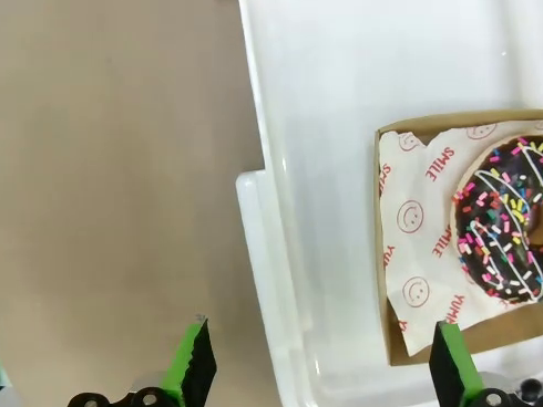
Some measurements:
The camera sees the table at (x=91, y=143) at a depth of 22.0 cm.
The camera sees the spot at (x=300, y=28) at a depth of 19.7 cm.
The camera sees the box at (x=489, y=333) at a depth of 21.0 cm.
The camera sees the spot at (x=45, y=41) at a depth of 20.7 cm.
